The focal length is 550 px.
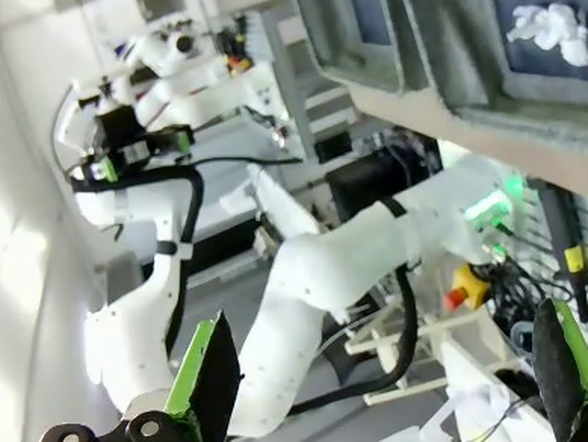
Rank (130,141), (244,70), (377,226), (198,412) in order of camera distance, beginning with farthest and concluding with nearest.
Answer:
1. (244,70)
2. (377,226)
3. (130,141)
4. (198,412)

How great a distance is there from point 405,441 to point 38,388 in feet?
9.48

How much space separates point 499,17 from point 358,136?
177.2cm

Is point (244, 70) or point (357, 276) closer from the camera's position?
point (357, 276)

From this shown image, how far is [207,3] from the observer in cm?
550.6

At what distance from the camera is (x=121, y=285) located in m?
6.10

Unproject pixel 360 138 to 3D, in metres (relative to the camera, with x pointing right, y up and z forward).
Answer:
(0.273, 0.340, 2.271)

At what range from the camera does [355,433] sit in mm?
3767

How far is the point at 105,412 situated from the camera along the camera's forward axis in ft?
13.81

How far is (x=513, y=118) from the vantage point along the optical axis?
1.507 feet

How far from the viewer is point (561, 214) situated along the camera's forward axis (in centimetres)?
74.0

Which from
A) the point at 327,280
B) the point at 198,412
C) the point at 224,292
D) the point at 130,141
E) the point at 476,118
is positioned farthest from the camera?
the point at 224,292

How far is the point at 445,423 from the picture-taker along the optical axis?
4.020ft

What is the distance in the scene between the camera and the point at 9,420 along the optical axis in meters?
2.67

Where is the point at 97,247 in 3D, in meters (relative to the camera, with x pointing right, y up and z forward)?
(-2.306, -0.330, 6.239)

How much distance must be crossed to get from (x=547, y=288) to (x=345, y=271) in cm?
36.5

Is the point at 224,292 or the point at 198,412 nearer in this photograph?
the point at 198,412

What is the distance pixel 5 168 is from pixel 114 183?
14.917 ft

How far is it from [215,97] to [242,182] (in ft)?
3.51

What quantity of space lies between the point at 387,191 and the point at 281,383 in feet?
7.90

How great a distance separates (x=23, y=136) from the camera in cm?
555.8

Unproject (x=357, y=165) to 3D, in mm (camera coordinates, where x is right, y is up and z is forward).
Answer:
(354, 309, 3092)

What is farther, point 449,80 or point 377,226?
point 377,226
